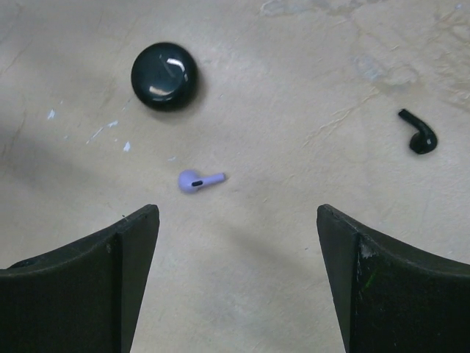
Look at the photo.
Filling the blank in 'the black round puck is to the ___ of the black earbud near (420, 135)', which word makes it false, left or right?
right
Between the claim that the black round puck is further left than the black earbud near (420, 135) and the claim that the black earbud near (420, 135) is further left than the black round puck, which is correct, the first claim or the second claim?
the first claim
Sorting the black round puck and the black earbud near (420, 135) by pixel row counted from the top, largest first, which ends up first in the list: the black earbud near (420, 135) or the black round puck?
the black earbud
